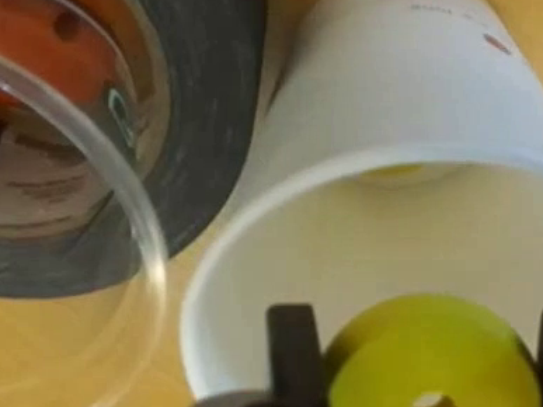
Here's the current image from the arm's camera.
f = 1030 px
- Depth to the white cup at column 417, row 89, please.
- The estimated depth of the white cup at column 417, row 89 from the camera is 0.183 m.
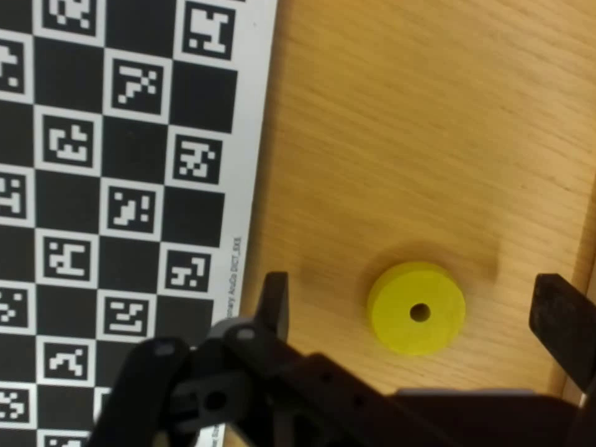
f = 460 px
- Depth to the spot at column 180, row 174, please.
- The estimated depth of the spot at column 180, row 174 from the camera is 0.154 m.
